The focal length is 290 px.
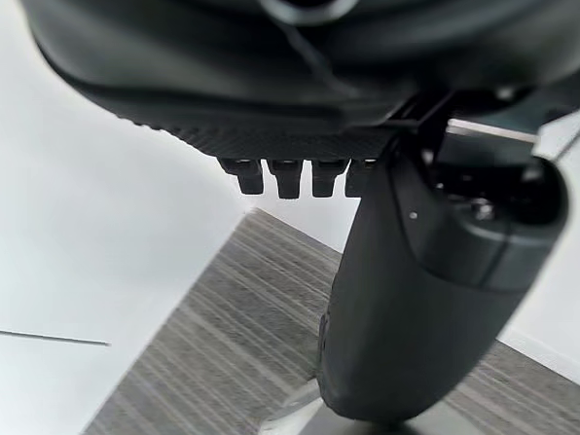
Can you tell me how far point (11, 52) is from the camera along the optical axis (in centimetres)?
28.1

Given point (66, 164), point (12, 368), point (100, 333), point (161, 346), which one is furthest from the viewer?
point (161, 346)

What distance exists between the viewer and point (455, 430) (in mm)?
79

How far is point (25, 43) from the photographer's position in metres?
0.29

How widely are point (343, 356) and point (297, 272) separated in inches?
22.45

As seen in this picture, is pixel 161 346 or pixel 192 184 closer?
pixel 192 184

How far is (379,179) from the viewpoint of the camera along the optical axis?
0.06 metres

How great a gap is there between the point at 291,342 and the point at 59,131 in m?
0.49

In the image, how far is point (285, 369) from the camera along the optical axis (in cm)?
55.5

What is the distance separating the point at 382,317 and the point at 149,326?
668 mm

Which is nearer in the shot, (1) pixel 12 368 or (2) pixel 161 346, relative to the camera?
(1) pixel 12 368

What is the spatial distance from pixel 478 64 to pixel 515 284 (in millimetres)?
35

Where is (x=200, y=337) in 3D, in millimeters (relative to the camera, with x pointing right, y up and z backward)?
(-188, -254, -618)

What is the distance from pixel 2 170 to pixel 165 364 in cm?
46.0

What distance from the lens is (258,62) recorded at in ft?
0.16

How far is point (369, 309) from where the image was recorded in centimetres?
6.1

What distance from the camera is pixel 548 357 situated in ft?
1.42

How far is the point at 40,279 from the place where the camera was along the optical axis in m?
0.40

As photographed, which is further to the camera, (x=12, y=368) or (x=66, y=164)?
(x=12, y=368)

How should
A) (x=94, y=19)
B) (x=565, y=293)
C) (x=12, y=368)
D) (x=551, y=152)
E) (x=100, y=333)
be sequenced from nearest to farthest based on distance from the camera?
(x=94, y=19)
(x=551, y=152)
(x=565, y=293)
(x=12, y=368)
(x=100, y=333)

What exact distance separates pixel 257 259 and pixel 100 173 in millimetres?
358

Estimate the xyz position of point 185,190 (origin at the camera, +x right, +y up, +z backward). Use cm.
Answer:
(-18.2, 4.7, -52.3)

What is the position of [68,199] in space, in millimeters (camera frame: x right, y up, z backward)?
(-277, 21, -382)
